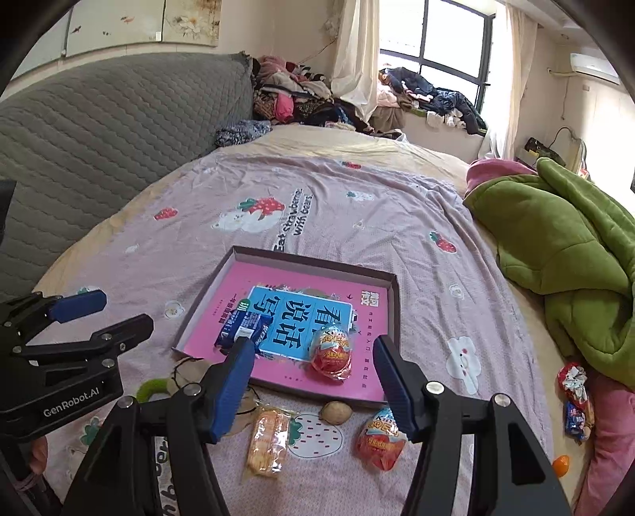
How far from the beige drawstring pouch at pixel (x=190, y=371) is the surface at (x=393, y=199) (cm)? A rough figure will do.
Roughly 63 cm.
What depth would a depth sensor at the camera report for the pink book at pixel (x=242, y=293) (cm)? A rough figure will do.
Roughly 39 cm.
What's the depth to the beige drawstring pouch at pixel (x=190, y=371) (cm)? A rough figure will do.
Roughly 23 cm.
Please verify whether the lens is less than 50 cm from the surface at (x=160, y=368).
Yep.
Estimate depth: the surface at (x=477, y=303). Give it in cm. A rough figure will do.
Roughly 39 cm.
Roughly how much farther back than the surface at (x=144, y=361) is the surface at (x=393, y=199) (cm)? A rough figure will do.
Roughly 36 cm.
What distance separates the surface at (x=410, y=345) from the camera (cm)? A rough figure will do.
Roughly 34 cm.
